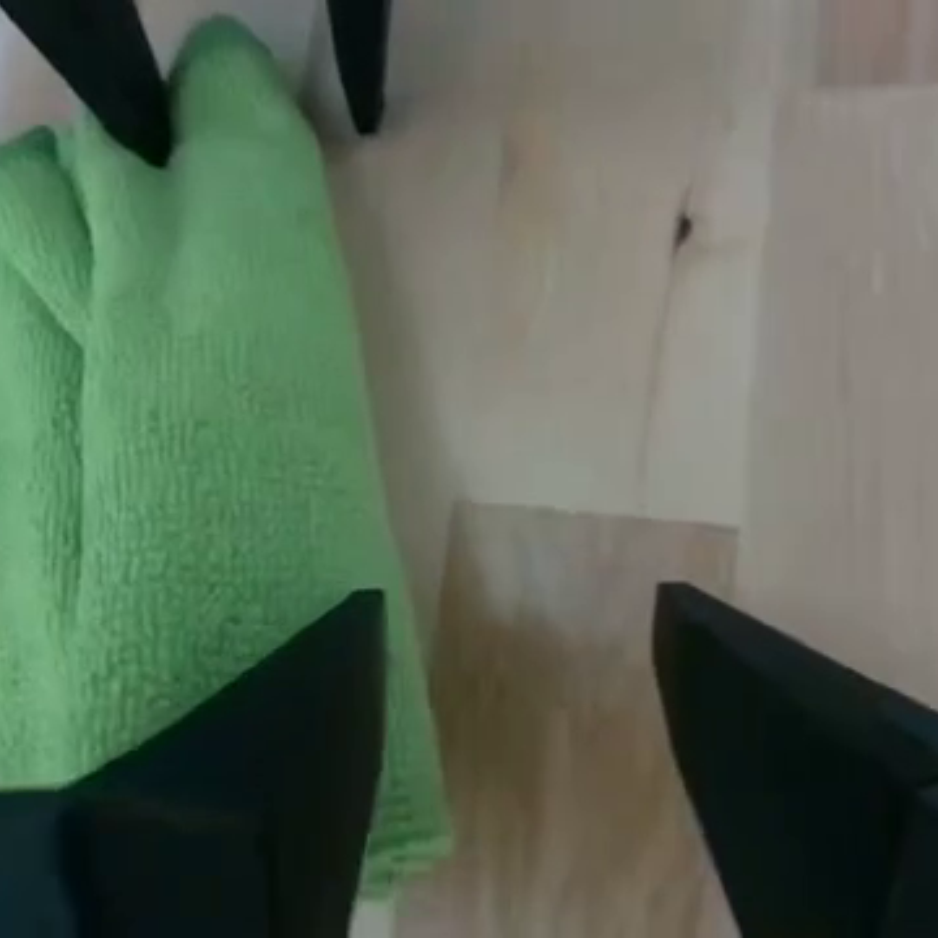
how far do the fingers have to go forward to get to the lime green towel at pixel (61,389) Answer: 0.056 meters in the pointing direction.
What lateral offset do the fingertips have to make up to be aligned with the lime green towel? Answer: 0.080 meters left or so.
